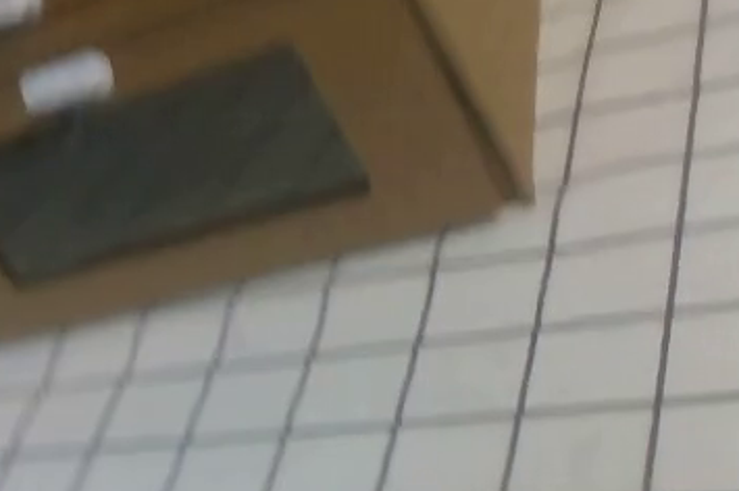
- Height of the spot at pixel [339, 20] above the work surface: 11.0 cm
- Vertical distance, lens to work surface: 32.4 cm
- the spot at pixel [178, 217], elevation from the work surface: 4.7 cm
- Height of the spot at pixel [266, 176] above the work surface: 5.5 cm
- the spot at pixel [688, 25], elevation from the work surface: 0.0 cm
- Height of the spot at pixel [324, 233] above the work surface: 1.9 cm
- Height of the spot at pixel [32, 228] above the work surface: 6.3 cm
